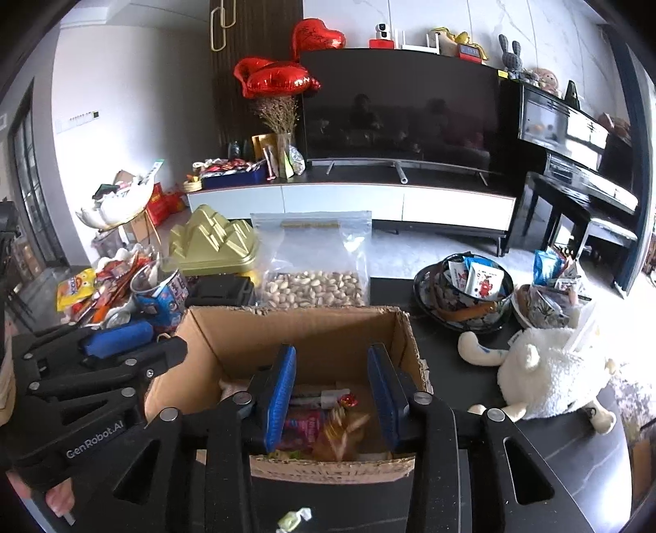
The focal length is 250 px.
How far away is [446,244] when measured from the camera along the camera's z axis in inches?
54.48

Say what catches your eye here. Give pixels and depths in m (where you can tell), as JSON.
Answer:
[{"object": "plush sheep", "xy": [549, 373]}, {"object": "open cardboard box", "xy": [307, 340], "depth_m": 0.271}, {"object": "blurred orange-yellow packet", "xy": [344, 430], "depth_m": 0.234}]

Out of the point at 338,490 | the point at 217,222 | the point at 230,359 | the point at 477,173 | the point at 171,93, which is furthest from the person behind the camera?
the point at 171,93

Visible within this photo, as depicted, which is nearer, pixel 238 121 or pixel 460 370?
pixel 460 370

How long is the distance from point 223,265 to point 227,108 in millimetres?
1526

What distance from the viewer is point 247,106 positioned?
127.8 cm

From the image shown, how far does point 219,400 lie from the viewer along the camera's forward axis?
0.956ft

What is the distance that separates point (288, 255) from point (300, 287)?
0.071 meters

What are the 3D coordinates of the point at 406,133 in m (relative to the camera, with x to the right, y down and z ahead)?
(0.439, -0.873, 1.245)

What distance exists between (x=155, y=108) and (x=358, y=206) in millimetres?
2465

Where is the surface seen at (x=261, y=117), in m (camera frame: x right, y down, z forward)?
(-0.422, -0.986, 1.240)

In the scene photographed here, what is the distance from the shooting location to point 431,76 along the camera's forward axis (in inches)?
38.39

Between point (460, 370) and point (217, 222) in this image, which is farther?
point (217, 222)

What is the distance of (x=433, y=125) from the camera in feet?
3.872

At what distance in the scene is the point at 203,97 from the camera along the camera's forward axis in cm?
218.6

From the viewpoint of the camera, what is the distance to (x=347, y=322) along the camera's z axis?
0.252 m

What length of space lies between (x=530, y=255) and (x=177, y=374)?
76.02 inches

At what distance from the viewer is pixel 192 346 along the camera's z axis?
0.250 m
